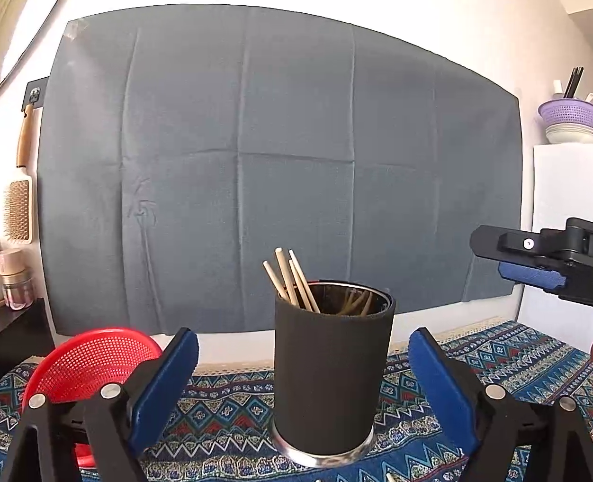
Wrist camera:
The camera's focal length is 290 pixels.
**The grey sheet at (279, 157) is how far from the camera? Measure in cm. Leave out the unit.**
47.8

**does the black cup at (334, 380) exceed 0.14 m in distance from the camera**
Yes

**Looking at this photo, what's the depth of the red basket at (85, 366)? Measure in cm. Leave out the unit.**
26.2

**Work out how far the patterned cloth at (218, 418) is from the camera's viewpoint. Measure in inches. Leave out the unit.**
11.2

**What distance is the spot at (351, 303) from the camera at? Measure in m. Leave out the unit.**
0.297

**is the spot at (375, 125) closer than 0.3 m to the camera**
No

